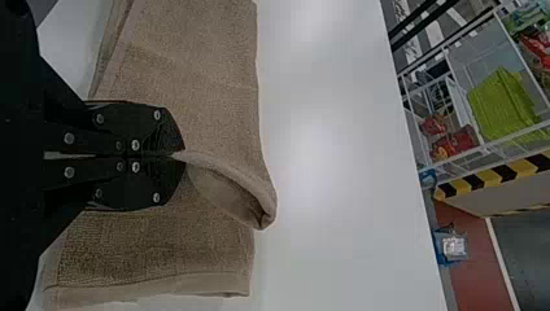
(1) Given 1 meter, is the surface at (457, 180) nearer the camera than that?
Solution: no
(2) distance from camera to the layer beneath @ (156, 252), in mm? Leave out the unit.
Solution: 224
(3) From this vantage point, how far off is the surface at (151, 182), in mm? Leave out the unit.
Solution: 180
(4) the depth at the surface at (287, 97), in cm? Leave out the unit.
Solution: 42.4
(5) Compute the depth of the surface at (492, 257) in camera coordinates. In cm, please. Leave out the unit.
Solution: 244.4
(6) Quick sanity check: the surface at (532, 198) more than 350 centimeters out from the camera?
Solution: no
